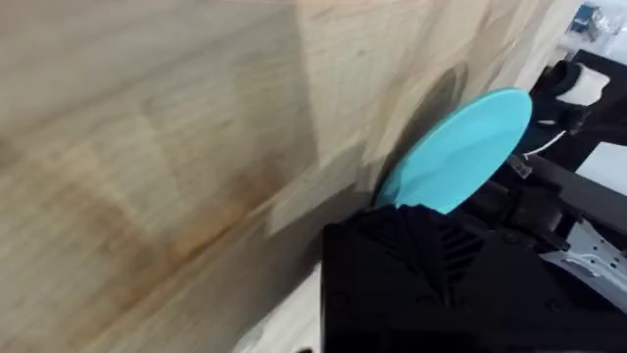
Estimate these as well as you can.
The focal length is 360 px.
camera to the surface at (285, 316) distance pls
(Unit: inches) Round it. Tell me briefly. Along the camera's viewing axis, the surface at (285, 316) is 7 inches out.
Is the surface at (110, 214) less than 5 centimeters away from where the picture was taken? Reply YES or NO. NO
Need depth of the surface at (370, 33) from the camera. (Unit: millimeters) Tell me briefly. The camera is separated from the surface at (370, 33) by 101 millimeters.
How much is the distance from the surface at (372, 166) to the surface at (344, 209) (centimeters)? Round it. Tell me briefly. The surface at (344, 209) lies at a distance from the surface at (372, 166) of about 3 centimeters.
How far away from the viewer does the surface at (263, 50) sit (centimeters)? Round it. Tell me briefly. From the viewpoint of this photo, the surface at (263, 50) is 7 centimeters away.
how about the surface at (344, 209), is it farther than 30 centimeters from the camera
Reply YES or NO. NO
